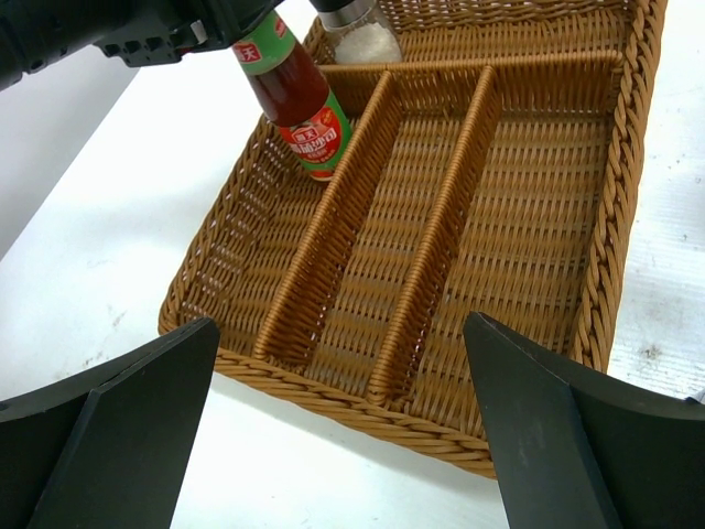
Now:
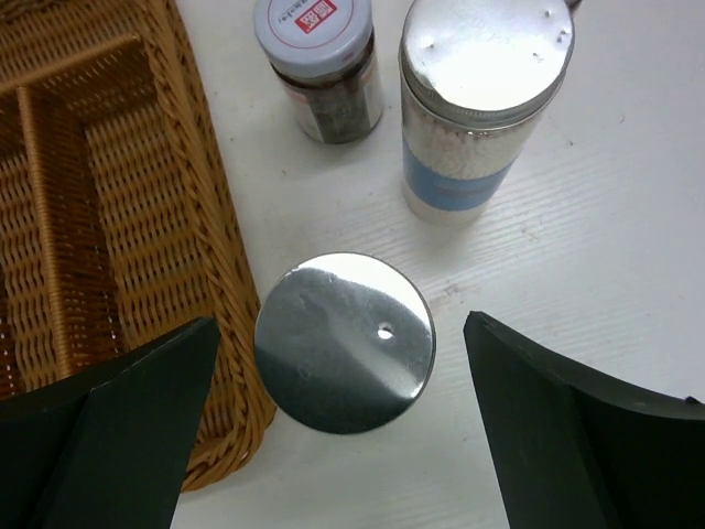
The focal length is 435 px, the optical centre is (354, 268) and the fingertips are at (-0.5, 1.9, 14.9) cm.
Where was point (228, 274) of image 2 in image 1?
[614, 296]
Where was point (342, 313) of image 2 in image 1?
out of view
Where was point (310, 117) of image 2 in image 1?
out of view
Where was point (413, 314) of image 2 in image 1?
out of view
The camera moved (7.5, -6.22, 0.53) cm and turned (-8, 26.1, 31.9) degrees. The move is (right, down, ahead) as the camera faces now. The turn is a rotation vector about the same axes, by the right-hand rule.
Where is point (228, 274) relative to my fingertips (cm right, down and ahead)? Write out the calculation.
Match in image 1: (614, 296)
Lens distortion: small
Without the rotation = (614, 296) rotated by (8, -26.1, -31.9) degrees = (365, 163)
Shift in x = 365 - 228 = 137 px
Pixels from centre = 365 - 354 = 11 px
Depth = (focal length * move right - pixels from centre * move ahead) / shift = (435 * 7.5 - 11 * 0.53) / 137 = (3262.5 - 5.83) / 137 = 3256.67 / 137 = 23.8 cm
Right of the camera = (x - centre x) * depth / focal length = (228 - 354) * 23.8 / 435 = -6.9 cm
Down from the camera = (y - centre y) * depth / focal length = (274 - 268) * 23.8 / 435 = 0.3 cm
From the fingertips = (right, down, depth) - fingertips = (-6.9, 0.3, 23.8) - (-0.5, 1.9, 14.9) = (-6.4, -1.6, 8.9) cm
Between the fingers? no
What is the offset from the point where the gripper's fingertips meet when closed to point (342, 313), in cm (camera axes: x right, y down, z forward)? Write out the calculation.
Match in image 1: out of view, so can't triangulate
Depth by eye: about 13.2 cm
Right of the camera = (x - centre x) * depth / focal length = (342 - 354) * 13.2 / 435 = -0.4 cm
Down from the camera = (y - centre y) * depth / focal length = (313 - 268) * 13.2 / 435 = 1.4 cm
From the fingertips = (right, down, depth) - fingertips = (-0.4, 1.4, 13.2) - (-0.5, 1.9, 14.9) = (0.1, -0.5, -1.7) cm
Between the fingers? maybe
